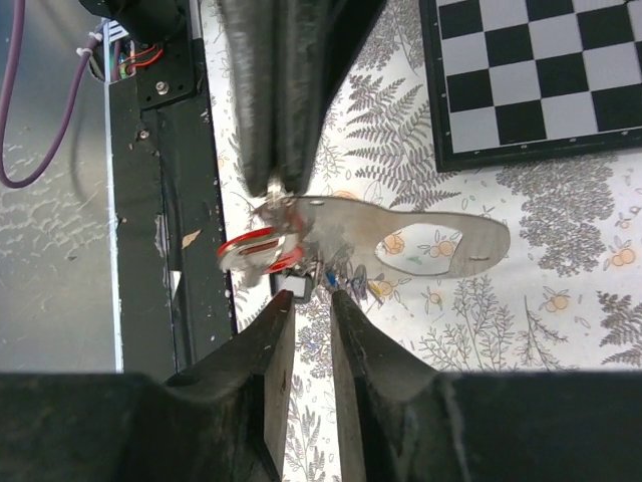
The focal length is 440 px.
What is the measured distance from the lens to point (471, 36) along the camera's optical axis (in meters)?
0.379

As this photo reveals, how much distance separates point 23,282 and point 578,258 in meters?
0.550

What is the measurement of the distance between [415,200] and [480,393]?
1.178 ft

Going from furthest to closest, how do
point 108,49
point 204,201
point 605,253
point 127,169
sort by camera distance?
point 108,49 > point 127,169 > point 204,201 > point 605,253

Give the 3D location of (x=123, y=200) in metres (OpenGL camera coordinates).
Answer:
(-0.211, 0.043, -0.460)

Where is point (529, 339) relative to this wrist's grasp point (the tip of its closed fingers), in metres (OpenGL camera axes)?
(0.164, -0.056, -0.186)

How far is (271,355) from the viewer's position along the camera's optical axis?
8.9 cm

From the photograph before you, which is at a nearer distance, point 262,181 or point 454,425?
point 454,425

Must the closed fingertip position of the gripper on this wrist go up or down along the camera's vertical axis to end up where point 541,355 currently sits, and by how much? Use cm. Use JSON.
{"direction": "down", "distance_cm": 6.8}

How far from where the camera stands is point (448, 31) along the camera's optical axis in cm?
38.5

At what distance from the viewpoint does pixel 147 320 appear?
0.421 m

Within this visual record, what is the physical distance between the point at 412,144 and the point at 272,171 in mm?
311

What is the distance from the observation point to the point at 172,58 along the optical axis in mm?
477

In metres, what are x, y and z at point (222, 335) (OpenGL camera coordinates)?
(-0.092, -0.088, -0.400)

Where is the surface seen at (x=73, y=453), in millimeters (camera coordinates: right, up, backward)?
(-17, -15, -30)

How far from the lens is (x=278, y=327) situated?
105mm

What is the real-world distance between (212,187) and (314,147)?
34.6cm

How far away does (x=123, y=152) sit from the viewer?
1.555 ft

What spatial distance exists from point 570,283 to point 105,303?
1.402ft

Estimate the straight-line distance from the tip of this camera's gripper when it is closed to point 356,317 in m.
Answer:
0.038

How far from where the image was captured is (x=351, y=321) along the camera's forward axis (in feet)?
0.361

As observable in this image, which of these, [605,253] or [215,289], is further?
[215,289]

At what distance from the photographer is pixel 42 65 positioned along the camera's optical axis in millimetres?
540

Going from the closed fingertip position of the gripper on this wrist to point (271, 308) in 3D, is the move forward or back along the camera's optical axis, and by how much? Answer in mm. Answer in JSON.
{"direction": "back", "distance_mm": 27}

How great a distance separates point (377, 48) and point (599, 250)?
0.873 feet

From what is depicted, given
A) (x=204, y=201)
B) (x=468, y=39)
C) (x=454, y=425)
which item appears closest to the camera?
(x=454, y=425)

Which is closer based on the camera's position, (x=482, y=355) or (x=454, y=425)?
(x=454, y=425)
